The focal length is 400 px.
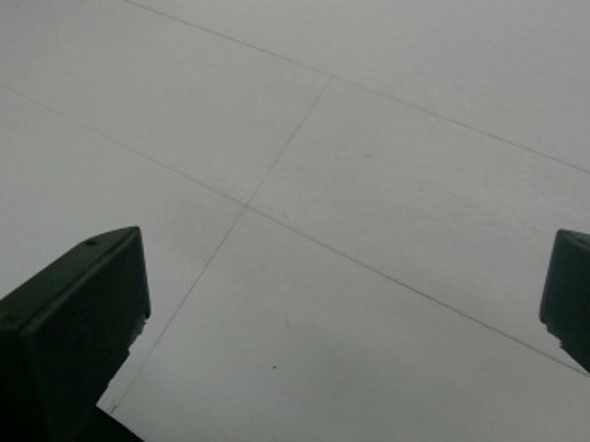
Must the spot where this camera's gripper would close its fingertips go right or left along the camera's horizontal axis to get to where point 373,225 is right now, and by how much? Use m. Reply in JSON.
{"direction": "right", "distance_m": 0.026}

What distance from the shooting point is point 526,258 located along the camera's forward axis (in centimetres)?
17.7

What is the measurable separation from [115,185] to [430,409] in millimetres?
186

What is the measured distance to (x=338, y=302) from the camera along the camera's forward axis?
179 mm

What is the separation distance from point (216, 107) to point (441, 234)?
0.460 ft

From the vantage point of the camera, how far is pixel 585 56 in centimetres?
21.7

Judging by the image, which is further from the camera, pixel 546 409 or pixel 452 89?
pixel 452 89

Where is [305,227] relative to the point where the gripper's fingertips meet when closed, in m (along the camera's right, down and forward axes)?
(-0.007, -0.003, 0.083)

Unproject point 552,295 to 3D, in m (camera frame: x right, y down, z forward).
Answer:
(0.058, 0.017, 0.088)

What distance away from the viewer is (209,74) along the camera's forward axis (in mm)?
239

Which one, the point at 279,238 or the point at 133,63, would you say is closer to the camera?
the point at 279,238

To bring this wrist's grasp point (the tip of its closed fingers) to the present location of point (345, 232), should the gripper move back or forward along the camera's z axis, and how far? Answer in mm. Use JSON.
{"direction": "forward", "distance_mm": 80}

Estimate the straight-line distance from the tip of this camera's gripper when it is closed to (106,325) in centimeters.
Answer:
6.1

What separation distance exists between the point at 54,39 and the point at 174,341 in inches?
8.54

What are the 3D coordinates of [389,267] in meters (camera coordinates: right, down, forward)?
(0.044, 0.022, 0.183)

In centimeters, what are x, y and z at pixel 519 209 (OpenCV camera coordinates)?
(10.7, -0.6, 18.7)

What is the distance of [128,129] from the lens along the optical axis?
22.8 cm

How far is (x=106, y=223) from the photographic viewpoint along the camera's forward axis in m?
0.21

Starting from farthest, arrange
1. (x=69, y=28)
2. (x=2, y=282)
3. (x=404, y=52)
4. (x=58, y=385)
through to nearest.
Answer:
(x=69, y=28)
(x=404, y=52)
(x=2, y=282)
(x=58, y=385)

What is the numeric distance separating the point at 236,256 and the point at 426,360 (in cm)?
9.6

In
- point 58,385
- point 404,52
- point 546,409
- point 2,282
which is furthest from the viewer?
point 404,52

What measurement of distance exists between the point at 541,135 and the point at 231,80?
171 mm

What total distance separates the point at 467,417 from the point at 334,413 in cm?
5.3

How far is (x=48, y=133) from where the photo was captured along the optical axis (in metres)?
0.23

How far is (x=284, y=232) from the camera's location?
0.640 feet

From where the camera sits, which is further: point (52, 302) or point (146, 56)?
point (146, 56)

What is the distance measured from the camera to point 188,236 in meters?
0.20
